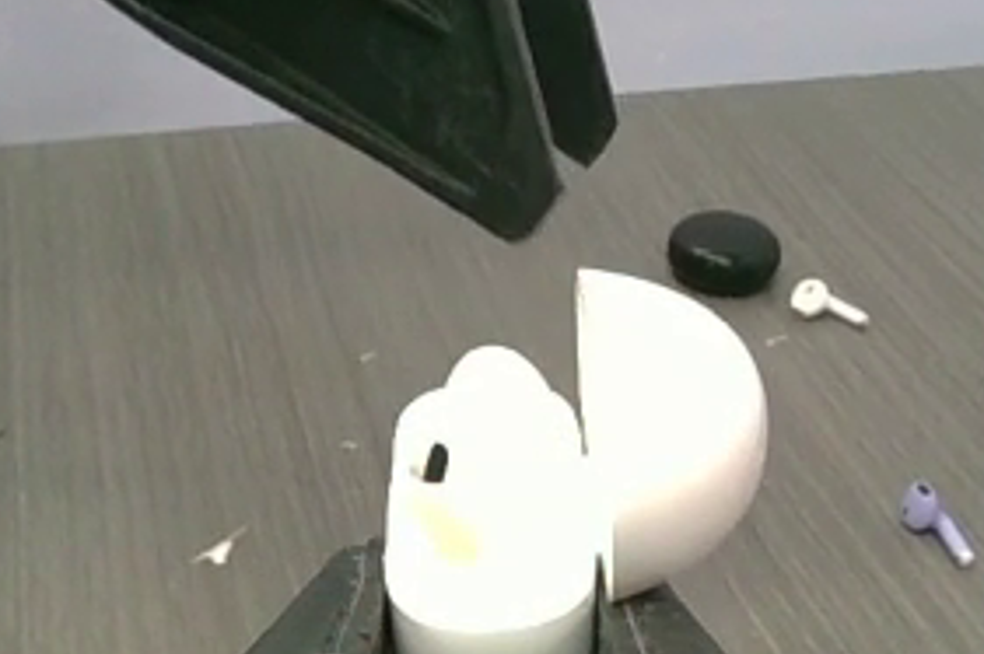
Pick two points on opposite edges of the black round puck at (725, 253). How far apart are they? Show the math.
Actual span ≈ 4.6 cm
Edge pixels: (670, 253), (779, 253)
Span in pixels = 779 − 670 = 109 px
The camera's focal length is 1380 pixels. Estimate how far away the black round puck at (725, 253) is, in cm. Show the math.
Distance from the camera = focal length × actual span ÷ span in pixels = 1380 × 4.6 ÷ 109 = 58.2 cm
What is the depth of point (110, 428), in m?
0.503
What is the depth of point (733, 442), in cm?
13.3
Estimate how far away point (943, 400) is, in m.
0.535
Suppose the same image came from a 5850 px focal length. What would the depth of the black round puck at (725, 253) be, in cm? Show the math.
Distance from the camera = focal length × actual span ÷ span in pixels = 5850 × 4.6 ÷ 109 = 246.9 cm
